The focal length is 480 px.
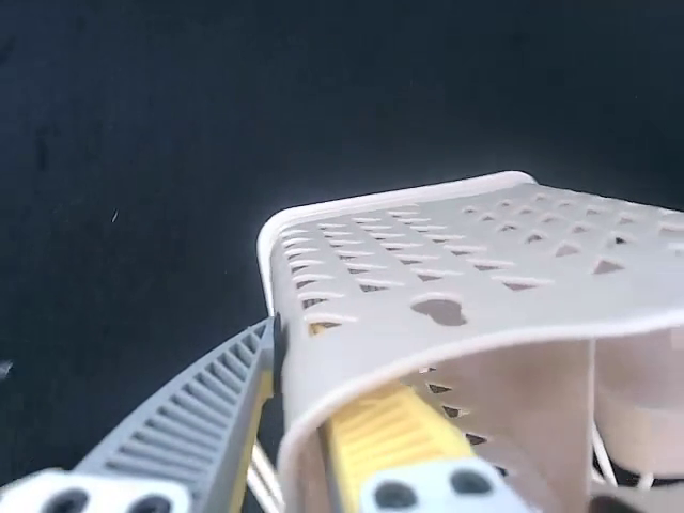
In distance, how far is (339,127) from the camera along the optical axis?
276 millimetres

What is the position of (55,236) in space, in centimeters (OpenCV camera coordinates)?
(-15.3, -0.7, 27.1)

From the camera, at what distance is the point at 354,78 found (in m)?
0.277

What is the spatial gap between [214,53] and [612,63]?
0.228 meters

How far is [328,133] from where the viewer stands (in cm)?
27.6

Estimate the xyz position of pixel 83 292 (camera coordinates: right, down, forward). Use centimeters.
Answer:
(-13.6, 2.3, 27.1)

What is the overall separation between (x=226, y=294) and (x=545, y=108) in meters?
0.210

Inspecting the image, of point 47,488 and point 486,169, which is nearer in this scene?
point 47,488

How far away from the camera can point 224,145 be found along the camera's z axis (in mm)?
275

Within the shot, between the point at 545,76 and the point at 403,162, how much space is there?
0.314 feet

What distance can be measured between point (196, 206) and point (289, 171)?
0.056 metres

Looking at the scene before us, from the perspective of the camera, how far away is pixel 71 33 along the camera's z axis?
0.275 meters

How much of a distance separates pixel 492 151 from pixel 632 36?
0.106 meters

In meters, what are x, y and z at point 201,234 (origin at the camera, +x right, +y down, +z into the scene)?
(-0.072, -0.009, 0.273)

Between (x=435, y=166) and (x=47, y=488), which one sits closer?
(x=47, y=488)

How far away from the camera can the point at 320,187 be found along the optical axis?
0.274m

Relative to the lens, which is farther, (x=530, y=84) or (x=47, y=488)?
(x=530, y=84)

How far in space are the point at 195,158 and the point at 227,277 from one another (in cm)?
6.9

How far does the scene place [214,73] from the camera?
0.276 metres

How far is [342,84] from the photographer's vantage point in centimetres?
27.7

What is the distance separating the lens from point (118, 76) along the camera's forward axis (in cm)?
27.5
